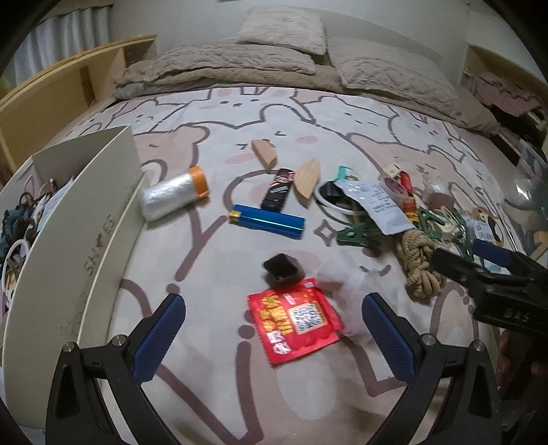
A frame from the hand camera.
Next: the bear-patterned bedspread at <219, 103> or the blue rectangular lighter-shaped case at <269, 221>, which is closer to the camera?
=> The blue rectangular lighter-shaped case
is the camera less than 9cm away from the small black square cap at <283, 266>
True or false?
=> False
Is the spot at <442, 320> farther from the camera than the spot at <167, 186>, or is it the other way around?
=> The spot at <167, 186>
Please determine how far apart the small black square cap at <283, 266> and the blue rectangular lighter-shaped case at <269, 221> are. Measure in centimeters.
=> 6.5cm
